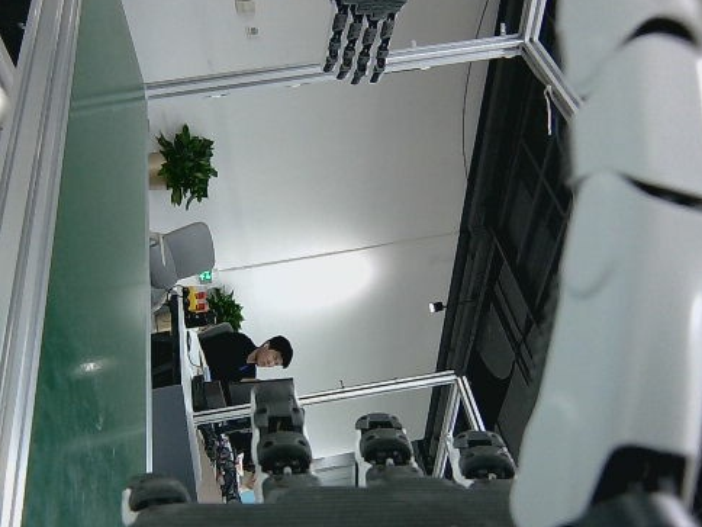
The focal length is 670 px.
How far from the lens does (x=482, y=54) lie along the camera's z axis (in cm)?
132.2

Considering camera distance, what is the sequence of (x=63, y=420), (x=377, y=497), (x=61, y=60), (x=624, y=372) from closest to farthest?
(x=624, y=372) → (x=377, y=497) → (x=63, y=420) → (x=61, y=60)

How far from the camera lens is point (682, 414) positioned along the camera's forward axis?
68mm

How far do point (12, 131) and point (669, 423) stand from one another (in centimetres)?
51.5

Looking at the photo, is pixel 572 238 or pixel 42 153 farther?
pixel 42 153

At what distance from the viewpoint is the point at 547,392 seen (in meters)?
0.076

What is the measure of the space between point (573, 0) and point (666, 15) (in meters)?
0.013

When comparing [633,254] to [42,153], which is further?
[42,153]

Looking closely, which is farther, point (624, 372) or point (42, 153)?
point (42, 153)

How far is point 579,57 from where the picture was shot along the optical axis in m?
0.087

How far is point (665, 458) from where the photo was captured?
0.222 feet

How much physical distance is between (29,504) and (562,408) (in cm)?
33.7

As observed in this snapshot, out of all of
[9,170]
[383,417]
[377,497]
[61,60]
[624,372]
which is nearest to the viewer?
[624,372]

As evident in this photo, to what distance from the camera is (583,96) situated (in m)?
0.085

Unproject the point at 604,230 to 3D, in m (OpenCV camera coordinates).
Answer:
(0.028, -0.004, 0.075)

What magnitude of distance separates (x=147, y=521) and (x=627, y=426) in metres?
0.060

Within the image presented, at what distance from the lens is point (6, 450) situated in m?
0.318

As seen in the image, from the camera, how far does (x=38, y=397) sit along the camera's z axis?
37.5cm

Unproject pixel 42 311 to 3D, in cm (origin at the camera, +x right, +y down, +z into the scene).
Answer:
(-18.3, 2.8, 39.3)

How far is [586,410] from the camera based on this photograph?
7.1 cm

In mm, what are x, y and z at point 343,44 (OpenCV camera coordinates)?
(-12, -314, 986)

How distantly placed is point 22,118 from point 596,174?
51.2 cm
